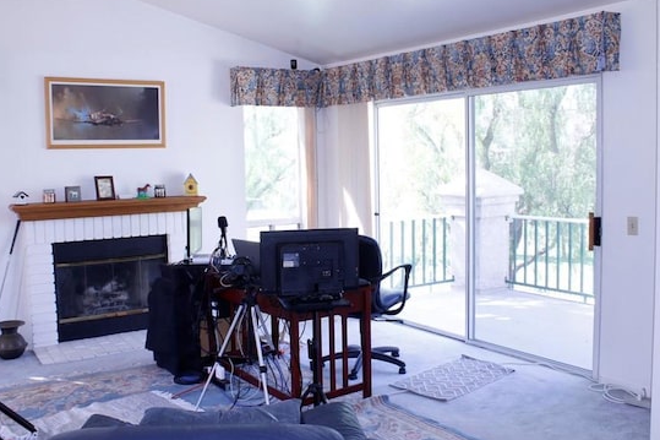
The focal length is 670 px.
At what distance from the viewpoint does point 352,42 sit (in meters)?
5.73

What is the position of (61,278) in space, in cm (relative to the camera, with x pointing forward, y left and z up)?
(555, 222, -49)

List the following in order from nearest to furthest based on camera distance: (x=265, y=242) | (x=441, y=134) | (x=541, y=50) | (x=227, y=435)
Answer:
(x=227, y=435), (x=265, y=242), (x=541, y=50), (x=441, y=134)

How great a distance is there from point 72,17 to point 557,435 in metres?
4.71

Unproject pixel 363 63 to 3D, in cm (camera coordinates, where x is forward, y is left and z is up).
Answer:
(598, -29, 139)

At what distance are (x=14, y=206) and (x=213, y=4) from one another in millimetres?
2246

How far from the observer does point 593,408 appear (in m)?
3.94

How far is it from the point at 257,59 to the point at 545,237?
3.10m

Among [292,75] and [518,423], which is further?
[292,75]

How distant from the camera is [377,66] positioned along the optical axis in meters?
5.78

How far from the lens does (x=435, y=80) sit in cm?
524

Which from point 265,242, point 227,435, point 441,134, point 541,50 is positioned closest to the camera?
point 227,435

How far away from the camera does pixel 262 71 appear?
6.16 meters

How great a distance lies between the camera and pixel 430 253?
624 centimetres

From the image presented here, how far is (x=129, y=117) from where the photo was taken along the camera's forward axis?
5.73m

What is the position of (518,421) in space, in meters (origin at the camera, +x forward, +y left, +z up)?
(3.80, -1.05, -1.12)

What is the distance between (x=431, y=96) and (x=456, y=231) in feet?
3.74

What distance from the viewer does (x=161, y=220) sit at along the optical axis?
5924 mm

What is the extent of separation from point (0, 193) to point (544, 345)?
4310 mm

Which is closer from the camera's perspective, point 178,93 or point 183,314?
point 183,314

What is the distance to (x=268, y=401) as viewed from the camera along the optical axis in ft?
13.1

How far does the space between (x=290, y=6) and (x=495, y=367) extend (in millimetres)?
3078

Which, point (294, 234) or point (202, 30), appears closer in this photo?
point (294, 234)
